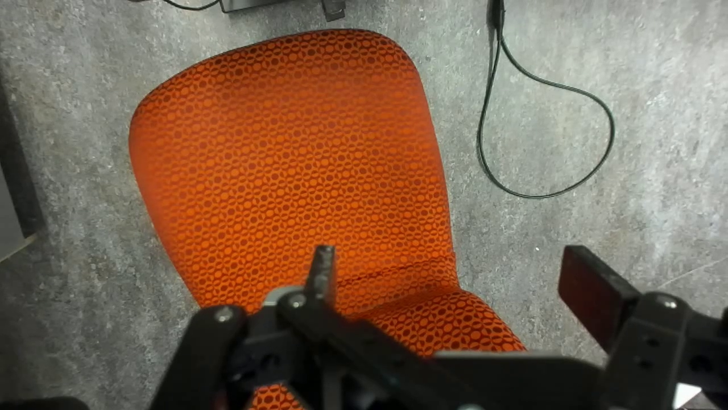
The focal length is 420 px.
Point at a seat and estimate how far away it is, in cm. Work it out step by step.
Pixel: (284, 151)
Endpoints: (180, 275), (443, 174)
Size in pixels = √((443 − 180)² + (275 − 174)²) = 282 px
Real size ≈ 49.2 cm
Depth = focal length × real size / size in pixels = 420 × 49.2 / 282 = 73.3 cm
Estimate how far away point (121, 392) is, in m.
1.401
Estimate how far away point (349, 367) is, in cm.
8.8
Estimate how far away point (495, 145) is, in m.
1.242
